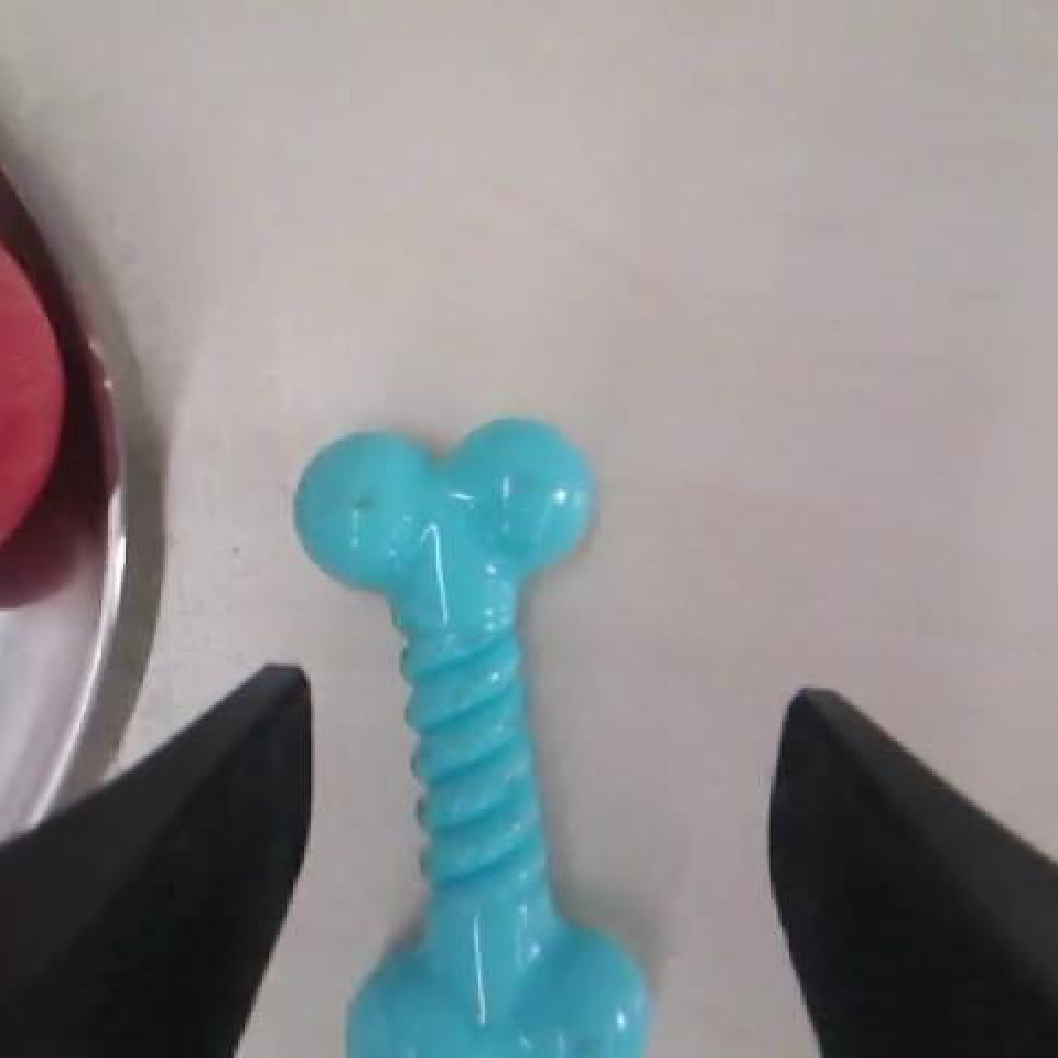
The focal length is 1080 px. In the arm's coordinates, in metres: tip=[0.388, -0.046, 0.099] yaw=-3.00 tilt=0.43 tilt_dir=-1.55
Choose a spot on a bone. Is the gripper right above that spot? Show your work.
Bone: at (463, 730)
Where the gripper would land: (494, 689)
Offset right in the picture: about -0.005 m
Offset up in the picture: about -0.007 m
Picture right, in the arm's axes = (cos(yaw), sin(yaw)) = (cos(-3.00), sin(-3.00)) = (-0.990, -0.141)
Picture up, in the arm's axes = (-sin(yaw), cos(yaw)) = (0.141, -0.990)
Move = offset right * picture right + offset up * picture up = -0.005 * (-0.990, -0.141) + (-0.007) * (0.141, -0.990) = (0.004, 0.008) m
New position = tip + move = (0.388, -0.046) + (0.004, 0.008) = (0.392, -0.038) m
Length of the move = sqrt(0.004^2 + 0.008^2) = 0.009 m
Lined up (within 0.02 m)? 0.009 < 0.02, so yes
